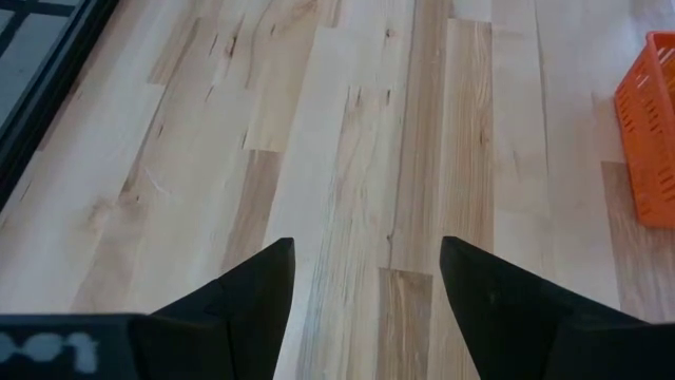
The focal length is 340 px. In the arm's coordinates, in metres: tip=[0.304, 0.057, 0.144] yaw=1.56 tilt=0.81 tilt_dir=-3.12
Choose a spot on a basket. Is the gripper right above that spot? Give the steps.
Basket: at (645, 91)
Going straight down, the gripper lands at: (362, 314)
Gap right in the image ≈ 0.222 m
Gap up in the image ≈ 0.155 m
Image right, in the arm's axes = (cos(yaw), sin(yaw)) = (cos(1.56), sin(1.56)) = (0.011, 1.000)
Image up, in the arm's axes = (-sin(yaw), cos(yaw)) = (-1.000, 0.011)
Move = gap right * image right + gap up * image up = 0.222 * (0.011, 1.000) + 0.155 * (-1.000, 0.011) = (-0.153, 0.224) m
New position = tip + move = (0.304, 0.057) + (-0.153, 0.224) = (0.151, 0.281) m
Distance to move = sqrt((-0.153)^2 + 0.224^2) = 0.271 m
Lined up (within 0.02 m)? 0.271 >= 0.02, so no
